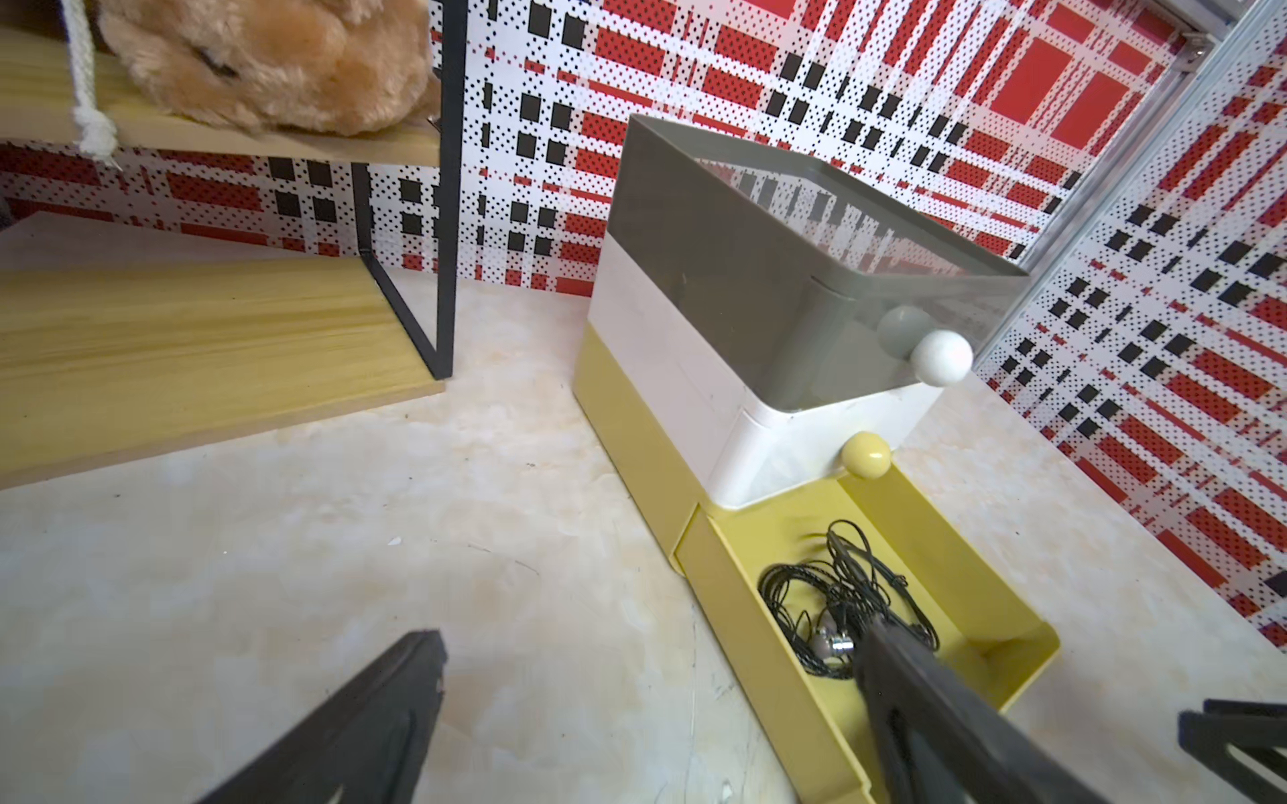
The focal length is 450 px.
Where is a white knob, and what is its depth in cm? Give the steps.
Pixel: (940, 356)
Endpoints: (922, 339), (961, 378)
Span in the image = √((961 − 922)² + (378 − 339)²) = 55 px
True span ≈ 2.7 cm
Depth = focal length × true span ÷ span in the image = 450 × 2.7 ÷ 55 = 22.1 cm
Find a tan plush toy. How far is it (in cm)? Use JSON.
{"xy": [319, 65], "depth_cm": 18.1}
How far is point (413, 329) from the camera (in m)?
0.389
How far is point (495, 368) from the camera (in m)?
0.407
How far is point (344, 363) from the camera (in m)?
0.345
